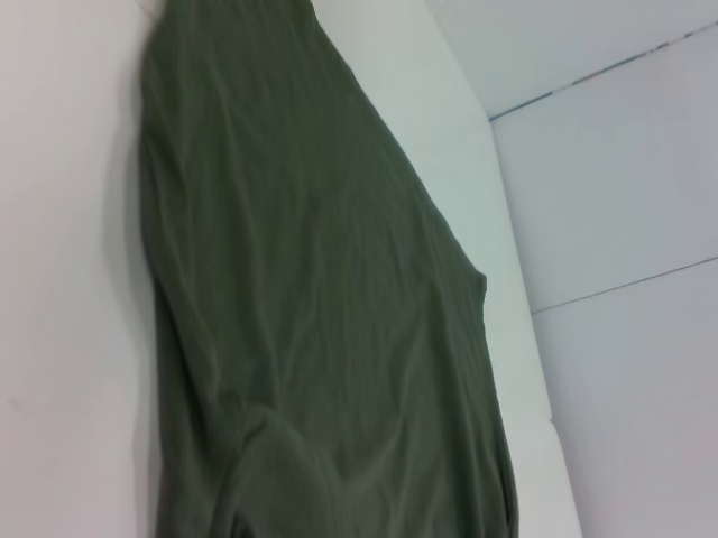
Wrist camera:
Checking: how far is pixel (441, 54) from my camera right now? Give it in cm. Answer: 103.0 centimeters
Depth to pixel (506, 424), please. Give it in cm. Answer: 72.6 centimeters
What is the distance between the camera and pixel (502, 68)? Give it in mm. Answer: 1145 millimeters
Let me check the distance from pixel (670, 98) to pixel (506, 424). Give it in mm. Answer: 647 millimeters
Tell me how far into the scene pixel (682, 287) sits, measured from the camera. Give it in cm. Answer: 96.1 centimeters
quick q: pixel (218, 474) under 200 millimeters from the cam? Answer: no
